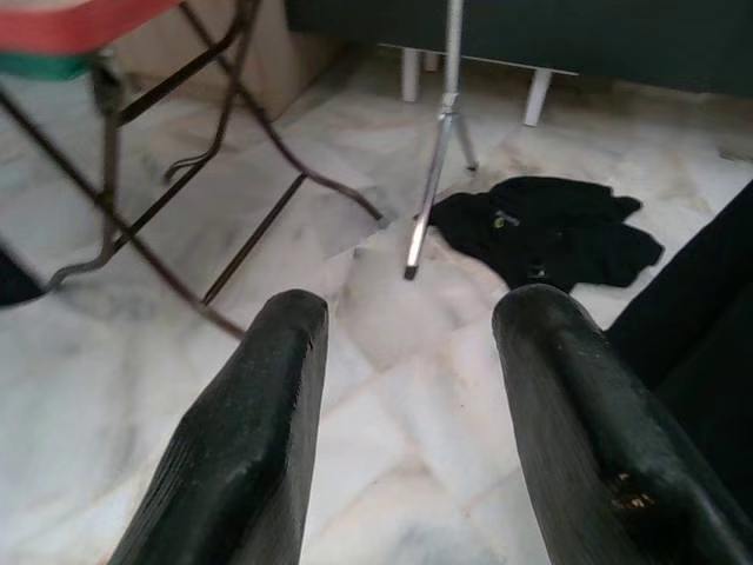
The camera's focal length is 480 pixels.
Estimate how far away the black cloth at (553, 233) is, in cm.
104.8
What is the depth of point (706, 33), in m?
1.015
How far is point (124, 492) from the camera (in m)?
0.743
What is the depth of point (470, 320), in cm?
94.3
